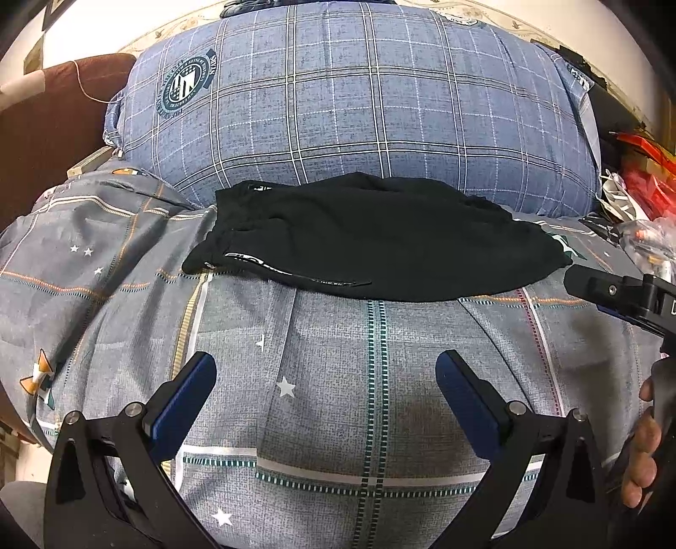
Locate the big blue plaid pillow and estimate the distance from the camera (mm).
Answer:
(338,97), 389 mm

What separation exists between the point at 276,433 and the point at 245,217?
0.287 m

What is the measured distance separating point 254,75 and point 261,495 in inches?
23.38

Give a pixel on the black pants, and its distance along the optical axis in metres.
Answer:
(372, 241), 0.285 metres

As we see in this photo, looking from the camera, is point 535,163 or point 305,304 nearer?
point 305,304

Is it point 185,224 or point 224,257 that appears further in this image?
point 185,224

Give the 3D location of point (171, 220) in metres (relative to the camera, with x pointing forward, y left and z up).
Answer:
(0.429, 0.296, 0.108)

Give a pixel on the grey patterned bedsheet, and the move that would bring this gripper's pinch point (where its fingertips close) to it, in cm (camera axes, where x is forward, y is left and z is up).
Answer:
(338, 380), offset (5.0, -1.0, -4.2)

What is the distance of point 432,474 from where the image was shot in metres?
0.122

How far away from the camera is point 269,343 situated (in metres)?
0.209

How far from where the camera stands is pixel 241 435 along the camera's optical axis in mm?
152

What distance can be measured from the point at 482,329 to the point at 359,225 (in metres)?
0.179

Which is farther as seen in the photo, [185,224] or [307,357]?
[185,224]

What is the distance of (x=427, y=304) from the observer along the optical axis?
0.750 feet

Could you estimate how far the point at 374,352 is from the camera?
7.77 inches

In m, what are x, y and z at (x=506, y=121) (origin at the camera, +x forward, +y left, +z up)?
(0.361, -0.367, 0.313)

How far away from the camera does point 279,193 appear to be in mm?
376

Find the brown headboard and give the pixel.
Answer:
[51,127]

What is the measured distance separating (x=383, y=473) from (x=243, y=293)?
0.680 ft

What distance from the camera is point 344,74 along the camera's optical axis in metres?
0.370

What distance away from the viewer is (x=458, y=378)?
0.085 m
